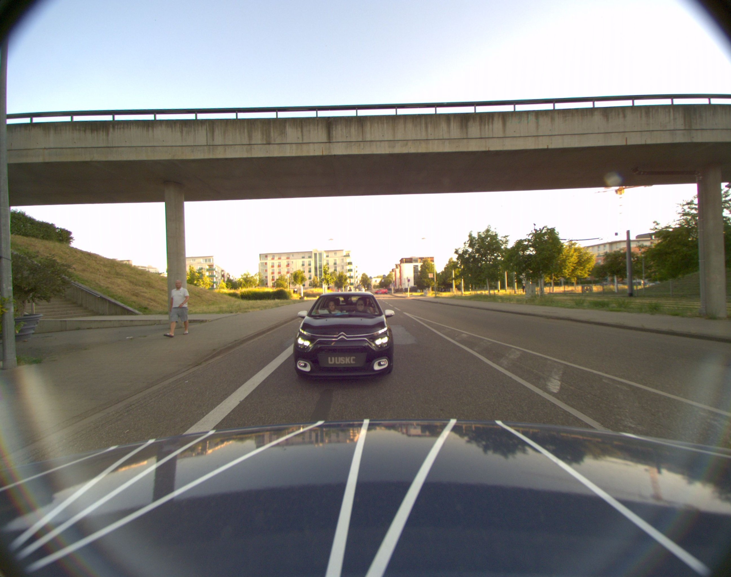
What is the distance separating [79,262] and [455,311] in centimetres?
2670

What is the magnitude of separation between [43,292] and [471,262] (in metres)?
29.7

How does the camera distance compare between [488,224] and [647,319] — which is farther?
[488,224]

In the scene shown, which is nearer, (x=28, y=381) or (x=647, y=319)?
(x=28, y=381)

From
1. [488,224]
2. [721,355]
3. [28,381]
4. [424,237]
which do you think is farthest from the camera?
[424,237]

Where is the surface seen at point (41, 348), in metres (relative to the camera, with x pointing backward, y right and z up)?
(-7.72, -9.78, -1.72)

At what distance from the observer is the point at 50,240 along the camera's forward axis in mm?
19122

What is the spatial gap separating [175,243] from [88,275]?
13.2 m

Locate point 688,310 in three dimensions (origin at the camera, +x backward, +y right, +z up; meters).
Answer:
(-12.85, 16.10, -0.96)

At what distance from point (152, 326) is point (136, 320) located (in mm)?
2786

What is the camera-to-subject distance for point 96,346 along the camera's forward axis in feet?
24.4

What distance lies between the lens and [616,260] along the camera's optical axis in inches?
1139

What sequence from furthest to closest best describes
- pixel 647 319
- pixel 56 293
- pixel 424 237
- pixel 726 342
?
1. pixel 424 237
2. pixel 647 319
3. pixel 56 293
4. pixel 726 342

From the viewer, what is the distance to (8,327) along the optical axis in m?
4.84

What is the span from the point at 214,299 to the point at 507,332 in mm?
27087

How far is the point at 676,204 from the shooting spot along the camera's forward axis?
889 inches

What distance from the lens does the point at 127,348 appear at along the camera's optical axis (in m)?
7.11

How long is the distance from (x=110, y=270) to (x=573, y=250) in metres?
59.0

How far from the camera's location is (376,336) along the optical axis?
416 cm

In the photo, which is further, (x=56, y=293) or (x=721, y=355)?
(x=56, y=293)

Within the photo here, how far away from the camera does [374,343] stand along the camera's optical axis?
3921 millimetres

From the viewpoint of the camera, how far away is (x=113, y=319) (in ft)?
43.4

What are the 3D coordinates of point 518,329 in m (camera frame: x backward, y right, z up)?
(-9.78, 5.76, -1.45)
